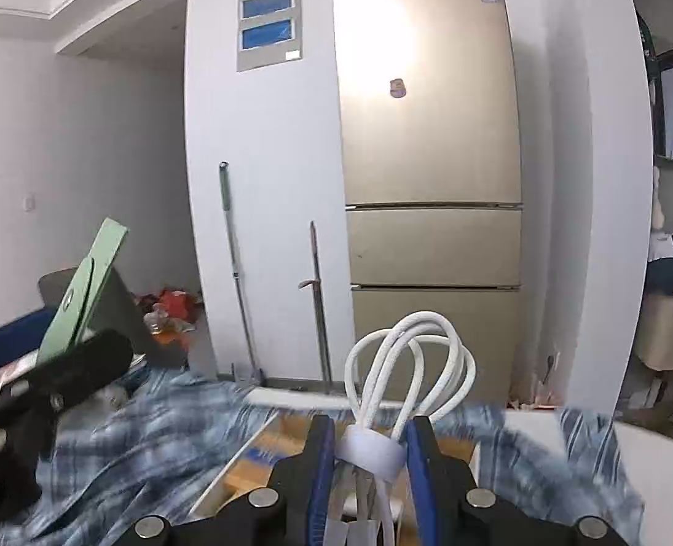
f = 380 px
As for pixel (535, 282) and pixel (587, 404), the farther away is pixel (535, 282).
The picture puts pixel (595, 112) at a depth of 91.7 cm.
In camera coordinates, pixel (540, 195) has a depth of 143.5 cm.
